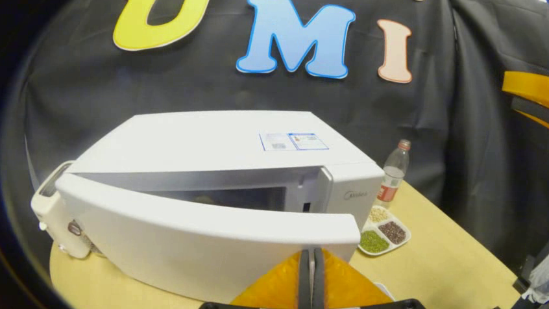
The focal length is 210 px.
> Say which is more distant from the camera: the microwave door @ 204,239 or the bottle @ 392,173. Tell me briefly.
the bottle
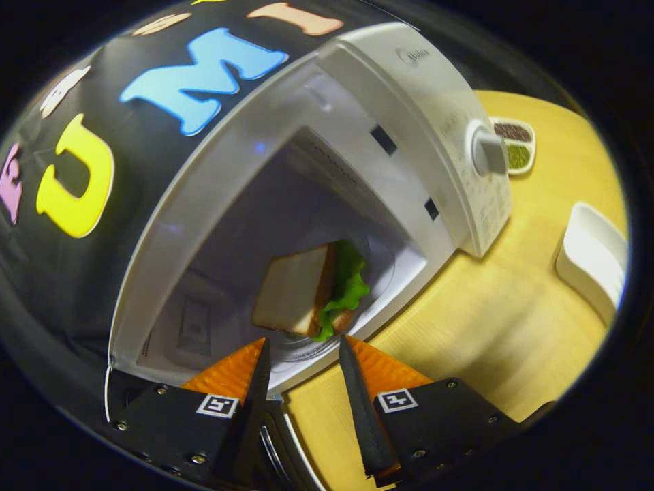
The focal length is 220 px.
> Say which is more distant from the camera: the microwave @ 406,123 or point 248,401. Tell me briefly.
the microwave @ 406,123
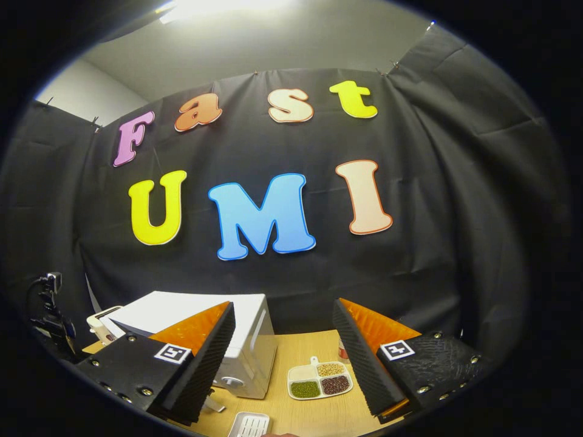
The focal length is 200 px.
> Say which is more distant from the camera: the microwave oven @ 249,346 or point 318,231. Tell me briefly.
point 318,231
